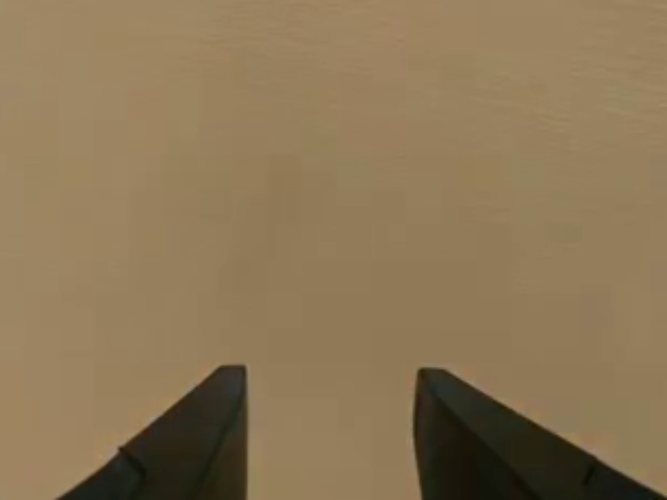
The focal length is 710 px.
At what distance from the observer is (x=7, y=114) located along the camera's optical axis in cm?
18.1

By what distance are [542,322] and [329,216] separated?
6.1 cm

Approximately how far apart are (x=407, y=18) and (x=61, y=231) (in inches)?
4.17

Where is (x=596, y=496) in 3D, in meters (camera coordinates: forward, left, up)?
(0.068, -0.025, -0.023)

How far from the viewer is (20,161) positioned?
183mm

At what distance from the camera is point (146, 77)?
177mm

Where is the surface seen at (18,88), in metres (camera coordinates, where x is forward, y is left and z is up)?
(0.179, 0.084, 0.043)

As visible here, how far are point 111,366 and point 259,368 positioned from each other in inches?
1.68

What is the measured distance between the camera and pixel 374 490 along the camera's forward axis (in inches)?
7.74

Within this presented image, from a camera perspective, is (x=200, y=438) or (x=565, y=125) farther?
(x=565, y=125)

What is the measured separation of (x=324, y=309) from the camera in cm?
18.7

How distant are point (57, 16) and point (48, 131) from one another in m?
0.03

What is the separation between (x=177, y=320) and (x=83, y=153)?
0.05 metres

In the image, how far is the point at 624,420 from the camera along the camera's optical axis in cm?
18.9

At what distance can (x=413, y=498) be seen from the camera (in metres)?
0.20

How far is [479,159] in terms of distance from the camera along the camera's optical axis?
0.584 feet

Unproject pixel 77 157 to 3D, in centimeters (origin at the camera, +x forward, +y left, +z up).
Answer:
(18.2, 6.9, 2.5)

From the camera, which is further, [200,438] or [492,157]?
[492,157]

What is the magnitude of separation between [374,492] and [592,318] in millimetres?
75

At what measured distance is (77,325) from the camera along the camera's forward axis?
191mm
